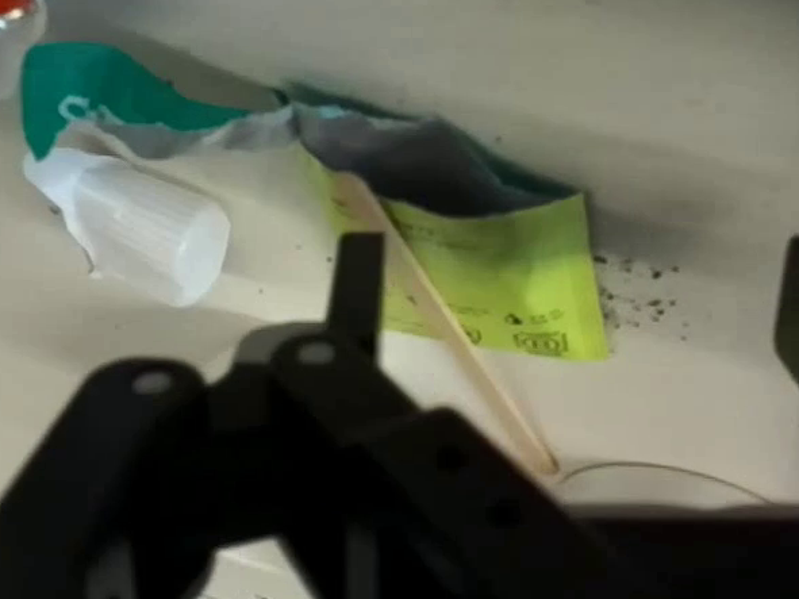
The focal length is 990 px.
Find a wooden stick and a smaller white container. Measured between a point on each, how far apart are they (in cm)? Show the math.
Wooden stick: at (369, 211), depth: about 19.8 cm
Smaller white container: at (148, 227), depth: about 21.5 cm
Offset in the image plane: about 4.9 cm
Depth offset = 21.5 - 19.8 = 1.7 cm
Distance = sqrt(offset in the image plane^2 + depth offset^2) = sqrt(4.9^2 + 1.7^2) = 5.2 cm
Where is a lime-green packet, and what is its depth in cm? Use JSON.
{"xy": [490, 221], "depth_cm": 18.9}
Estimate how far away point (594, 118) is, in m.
0.17
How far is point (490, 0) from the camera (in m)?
0.16
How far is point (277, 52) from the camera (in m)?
0.18
